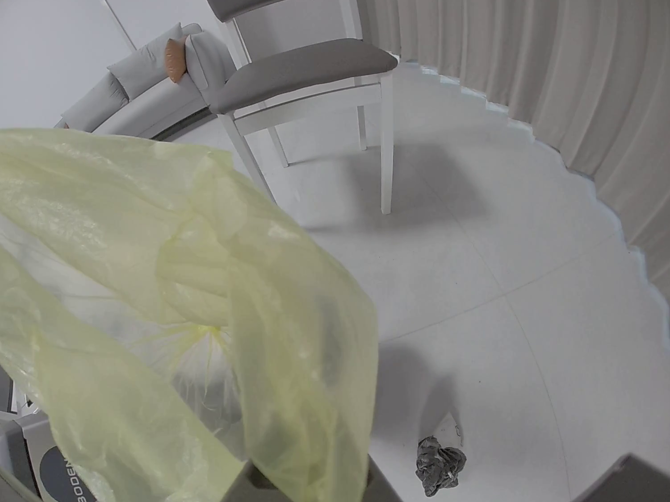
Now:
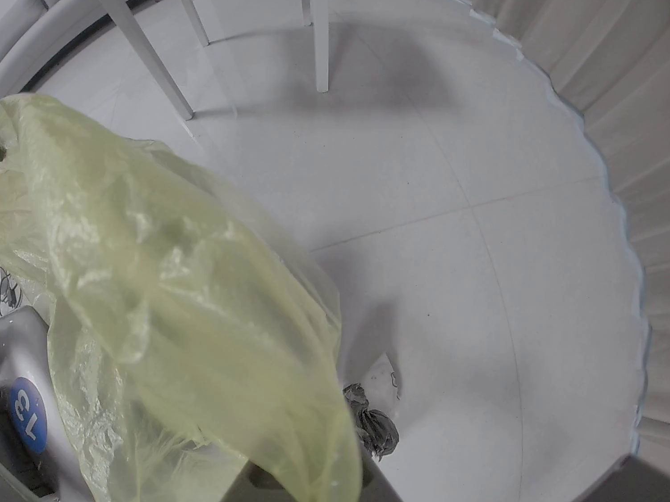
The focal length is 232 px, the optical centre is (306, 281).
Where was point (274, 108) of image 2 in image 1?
[351, 229]
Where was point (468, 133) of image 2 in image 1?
[496, 233]
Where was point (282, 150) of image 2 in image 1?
[362, 264]
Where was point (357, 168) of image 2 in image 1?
[418, 275]
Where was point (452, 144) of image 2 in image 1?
[485, 245]
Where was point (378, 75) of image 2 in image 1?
[424, 194]
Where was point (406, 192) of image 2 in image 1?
[455, 290]
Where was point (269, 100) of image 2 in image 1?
[346, 222]
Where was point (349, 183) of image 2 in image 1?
[414, 287]
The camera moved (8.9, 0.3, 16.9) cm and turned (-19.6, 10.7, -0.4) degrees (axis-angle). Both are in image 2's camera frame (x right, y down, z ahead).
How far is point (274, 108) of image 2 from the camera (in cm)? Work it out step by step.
In image 1: (351, 229)
Lens distortion: too large to triangulate
Depth by eye ≈ 44.7 cm
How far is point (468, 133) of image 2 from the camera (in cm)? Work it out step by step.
In image 1: (496, 233)
Lens distortion: too large to triangulate
Depth by eye ≈ 41.1 cm
